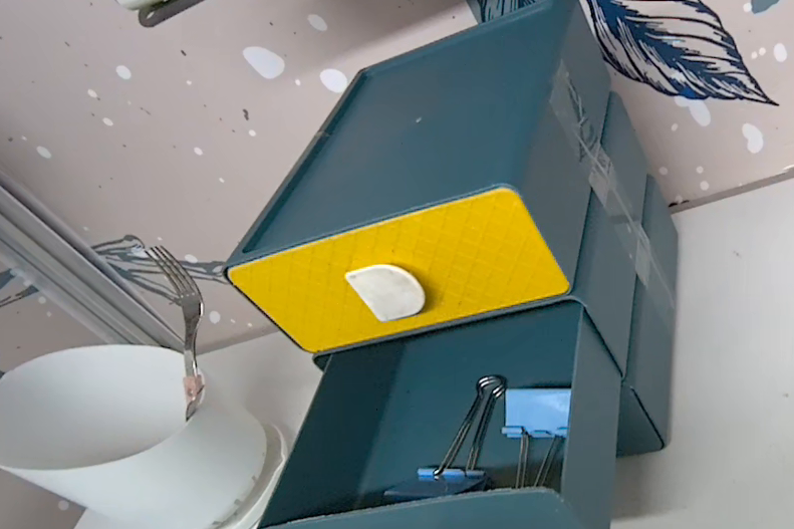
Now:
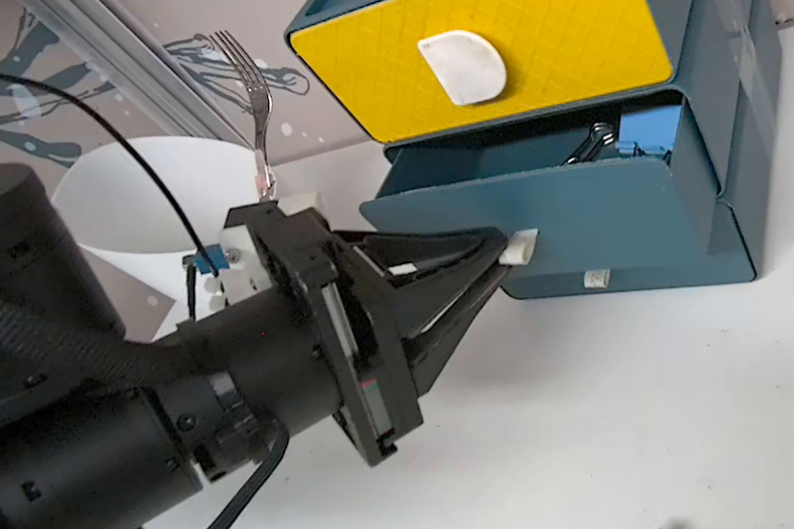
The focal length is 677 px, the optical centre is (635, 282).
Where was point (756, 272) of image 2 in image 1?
[663, 440]
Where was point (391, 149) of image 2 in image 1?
[321, 357]
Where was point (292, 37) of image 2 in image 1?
[229, 271]
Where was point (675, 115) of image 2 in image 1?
[575, 318]
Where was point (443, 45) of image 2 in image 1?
[368, 276]
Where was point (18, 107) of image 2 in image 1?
out of view
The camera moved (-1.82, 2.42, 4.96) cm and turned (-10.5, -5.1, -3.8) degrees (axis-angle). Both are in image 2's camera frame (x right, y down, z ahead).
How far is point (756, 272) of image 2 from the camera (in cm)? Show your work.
Same point in image 1: (663, 440)
Lens distortion: small, but non-square pixels can throw off triangulation
Depth ≈ 42.4 cm
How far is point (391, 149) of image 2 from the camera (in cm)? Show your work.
Same point in image 1: (321, 357)
Lens distortion: small, but non-square pixels can throw off triangulation
Depth ≈ 38.9 cm
